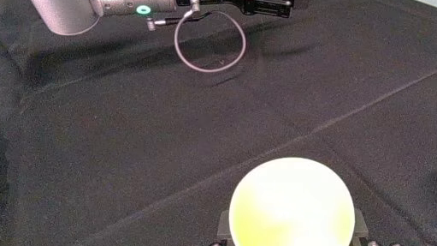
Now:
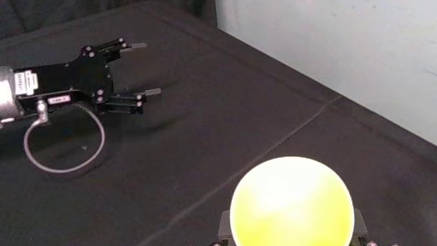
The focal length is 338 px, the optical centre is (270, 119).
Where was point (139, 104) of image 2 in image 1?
[288, 3]
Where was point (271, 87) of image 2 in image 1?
[419, 24]
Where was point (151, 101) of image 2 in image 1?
[286, 31]
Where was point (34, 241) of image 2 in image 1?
[176, 130]
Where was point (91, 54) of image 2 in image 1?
out of view
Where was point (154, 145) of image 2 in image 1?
[291, 65]
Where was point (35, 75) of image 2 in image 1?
out of view
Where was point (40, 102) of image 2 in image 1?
out of view
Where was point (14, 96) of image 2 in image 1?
out of view
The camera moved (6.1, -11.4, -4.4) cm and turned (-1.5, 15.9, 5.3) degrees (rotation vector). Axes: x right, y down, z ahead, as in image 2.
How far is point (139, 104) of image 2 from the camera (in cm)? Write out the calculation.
Match in image 1: (288, 3)
Lens distortion: small
Corrected for the turn = (288, 3) rotated by (1.5, -15.9, -5.3) degrees = (181, -7)
Shift in y = -7 − 104 = -111 px
Pixels from centre = -7 − 119 = -126 px
Depth = (focal length × move down − pixels from centre × move ahead) ÷ shift = (338 × (-11.4) − (-126) × (-4.4)) ÷ (-111) = (-3853.2 − 554.4) ÷ (-111) = -4407.6 ÷ (-111) = 39.7 cm
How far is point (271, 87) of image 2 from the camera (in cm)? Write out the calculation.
Match in image 1: (419, 24)
Lens distortion: small
Corrected for the turn = (419, 24) rotated by (1.5, -15.9, -5.3) degrees = (309, 13)
Shift in y = 13 − 87 = -74 px
Pixels from centre = 13 − 119 = -106 px
Depth = (focal length × move down − pixels from centre × move ahead) ÷ shift = (338 × (-11.4) − (-106) × (-4.4)) ÷ (-74) = (-3853.2 − 466.4) ÷ (-74) = -4319.6 ÷ (-74) = 58.4 cm
